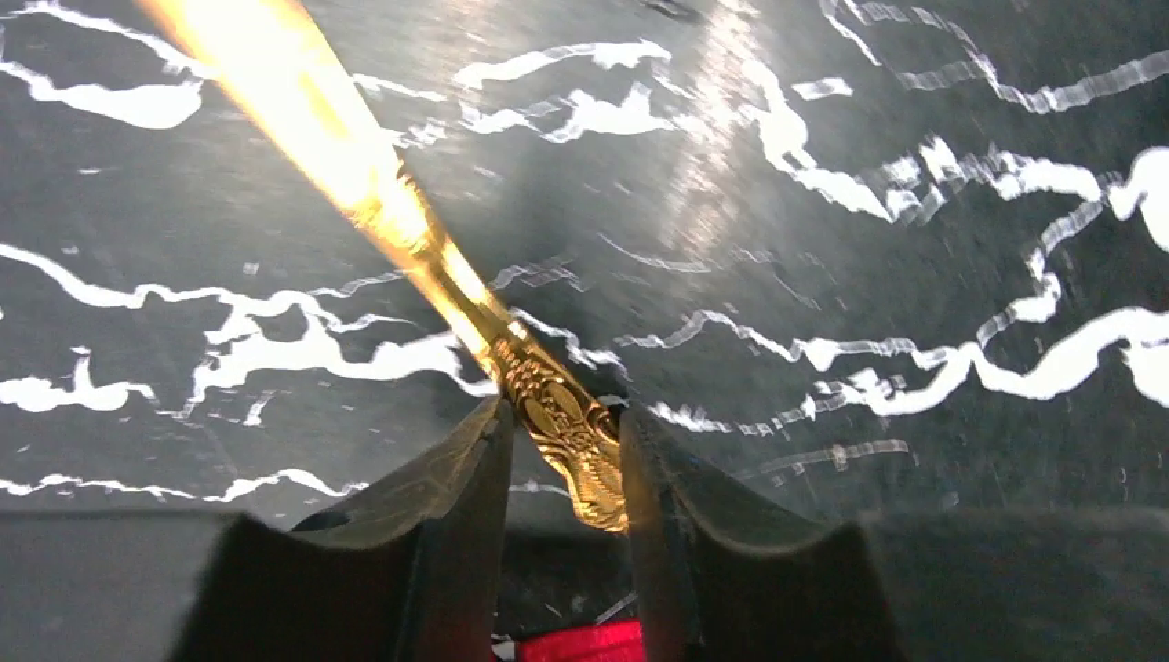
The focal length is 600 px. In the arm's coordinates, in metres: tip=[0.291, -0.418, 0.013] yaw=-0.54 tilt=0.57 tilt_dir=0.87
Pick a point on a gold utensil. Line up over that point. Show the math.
Gold utensil: at (254, 37)
Going straight down, the gripper lands at: (564, 407)
Offset right in the image ~ -0.061 m
Offset up in the image ~ 0.082 m
Image right, in the arm's axes = (cos(yaw), sin(yaw)) = (cos(-0.54), sin(-0.54)) = (0.858, -0.514)
Image up, in the arm's axes = (-sin(yaw), cos(yaw)) = (0.514, 0.858)
Move = offset right * image right + offset up * image up = -0.061 * (0.858, -0.514) + 0.082 * (0.514, 0.858) = (-0.010, 0.102) m
Target = tip + move = (0.291, -0.418) + (-0.010, 0.102) = (0.281, -0.316) m
Distance to move = sqrt((-0.010)**2 + 0.102**2) = 0.102 m
Lined up before the move (within 0.02 m)? 0.102 >= 0.02, so no
